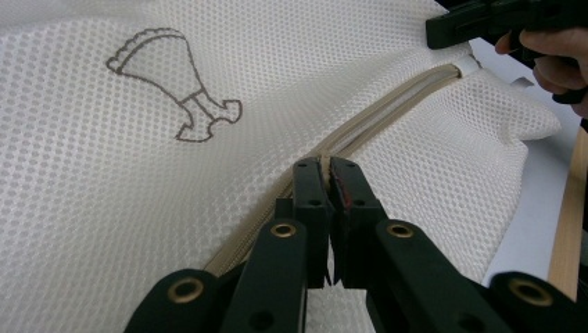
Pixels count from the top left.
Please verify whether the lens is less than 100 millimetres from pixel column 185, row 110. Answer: no
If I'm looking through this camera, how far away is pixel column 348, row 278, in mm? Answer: Pixel column 348, row 278 sits 81 millimetres from the camera.
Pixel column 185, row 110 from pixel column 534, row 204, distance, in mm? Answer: Pixel column 185, row 110 and pixel column 534, row 204 sit about 279 millimetres from each other.
